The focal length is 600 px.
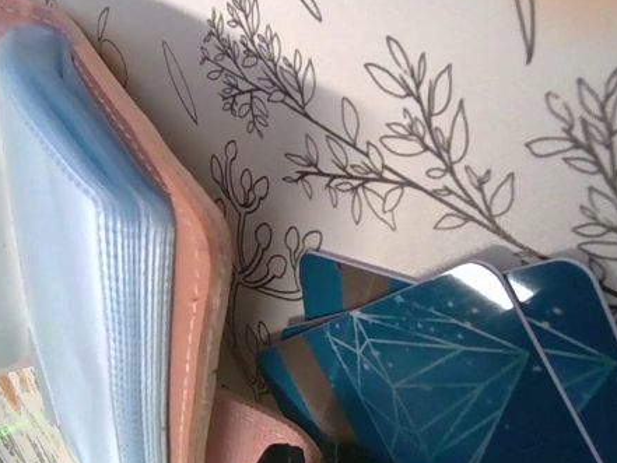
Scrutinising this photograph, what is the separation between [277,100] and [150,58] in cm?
3.2

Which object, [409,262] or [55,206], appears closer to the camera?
[409,262]

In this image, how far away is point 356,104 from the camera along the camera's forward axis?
0.073 meters

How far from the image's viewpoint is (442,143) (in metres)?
0.065

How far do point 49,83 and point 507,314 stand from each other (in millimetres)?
79

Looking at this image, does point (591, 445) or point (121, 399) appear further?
point (121, 399)

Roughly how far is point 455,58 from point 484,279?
0.078 ft

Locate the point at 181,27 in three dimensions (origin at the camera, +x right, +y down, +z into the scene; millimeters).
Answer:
(-19, -31, 93)

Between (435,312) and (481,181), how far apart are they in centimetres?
1.8

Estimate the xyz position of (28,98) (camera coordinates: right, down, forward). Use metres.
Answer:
(-0.045, -0.021, 0.097)

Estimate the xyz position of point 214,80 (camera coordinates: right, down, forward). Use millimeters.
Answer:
(-14, -23, 91)

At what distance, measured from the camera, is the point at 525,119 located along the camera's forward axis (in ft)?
0.190

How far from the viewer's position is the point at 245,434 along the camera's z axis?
0.105 metres

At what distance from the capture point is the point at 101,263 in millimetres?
86

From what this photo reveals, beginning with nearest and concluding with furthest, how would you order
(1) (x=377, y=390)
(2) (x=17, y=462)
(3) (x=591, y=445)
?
1. (3) (x=591, y=445)
2. (1) (x=377, y=390)
3. (2) (x=17, y=462)

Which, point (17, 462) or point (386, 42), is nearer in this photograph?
point (386, 42)

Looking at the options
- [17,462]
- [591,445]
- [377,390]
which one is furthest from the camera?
[17,462]

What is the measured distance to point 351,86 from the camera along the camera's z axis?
72 millimetres

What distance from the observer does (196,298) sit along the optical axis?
0.271 ft

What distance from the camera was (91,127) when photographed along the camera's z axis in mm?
91

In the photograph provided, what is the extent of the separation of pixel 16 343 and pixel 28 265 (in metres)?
0.028

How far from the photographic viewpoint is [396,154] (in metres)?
0.071
